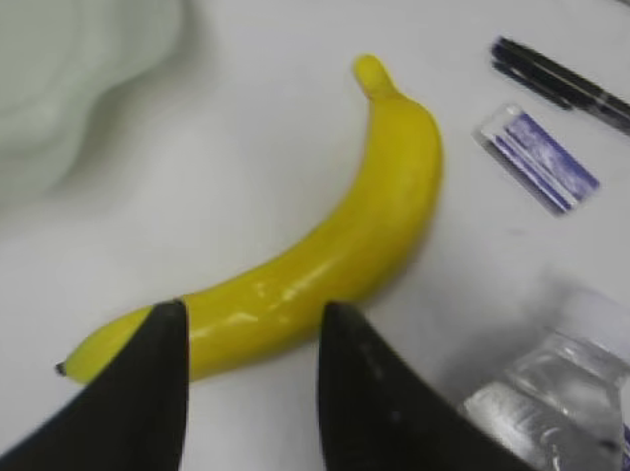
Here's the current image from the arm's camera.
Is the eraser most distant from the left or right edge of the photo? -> left
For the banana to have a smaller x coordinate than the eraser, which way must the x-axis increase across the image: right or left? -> right
